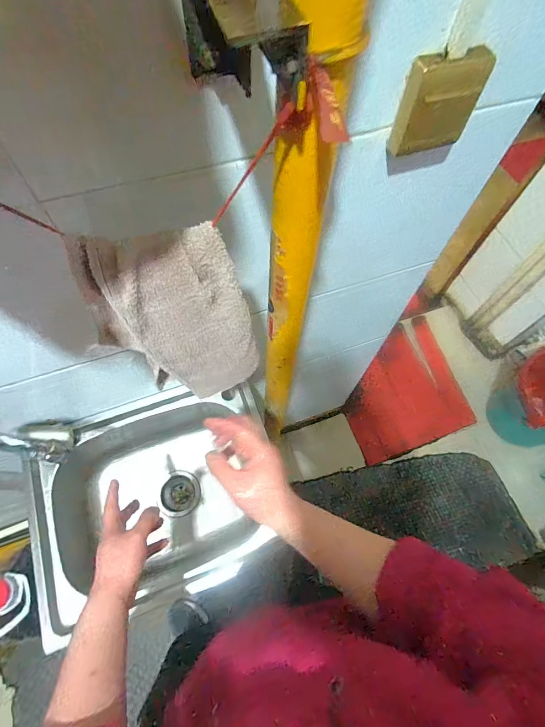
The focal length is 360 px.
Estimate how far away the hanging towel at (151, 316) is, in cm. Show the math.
Endpoints: (143, 236), (202, 398)
Physical span ≈ 18.8 cm
Span in the image = sqrt((202 - 143)^2 + (398 - 236)^2) = 172 px
Distance = focal length * physical span / span in the image = 360 * 18.8 / 172 = 39.3 cm
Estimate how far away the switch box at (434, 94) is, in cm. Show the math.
Endpoints: (489, 48), (392, 156)
Physical span ≈ 16.0 cm
Span in the image = sqrt((489 - 392)^2 + (156 - 48)^2) = 145 px
Distance = focal length * physical span / span in the image = 360 * 16.0 / 145 = 39.7 cm
